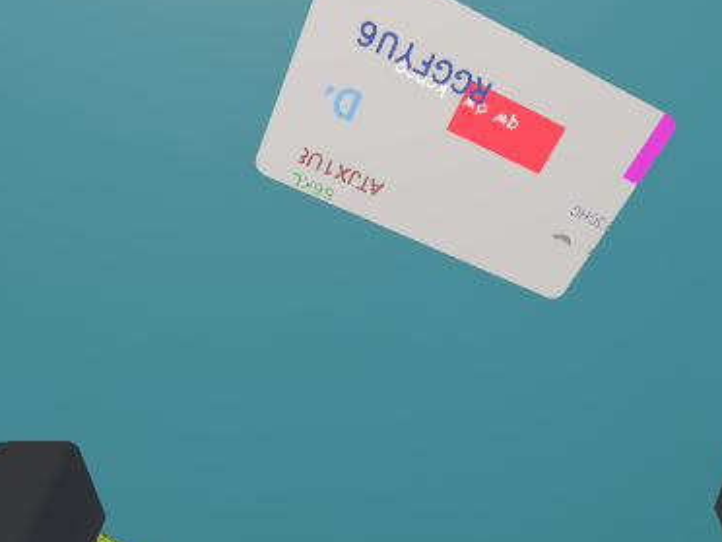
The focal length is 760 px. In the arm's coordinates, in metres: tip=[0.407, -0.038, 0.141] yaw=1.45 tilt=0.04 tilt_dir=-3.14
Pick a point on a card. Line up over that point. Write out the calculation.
Card: pixel (455, 127)
Spot straight below the gripper: (410, 160)
Offset right in the picture ≈ 0.010 m
Offset up in the picture ≈ 0.008 m
Picture right, in the arm's axes = (cos(yaw), sin(yaw)) = (cos(1.45), sin(1.45)) = (0.121, 0.993)
Picture up, in the arm's axes = (-sin(yaw), cos(yaw)) = (-0.993, 0.121)
Move = offset right * picture right + offset up * picture up = 0.010 * (0.121, 0.993) + 0.008 * (-0.993, 0.121) = (-0.007, 0.011) m
New position = tip + move = (0.407, -0.038) + (-0.007, 0.011) = (0.400, -0.027) m
Distance to move = sqrt((-0.007)^2 + 0.011^2) = 0.013 m
Lined up already (within 0.02 m)? 0.013 < 0.02, so yes
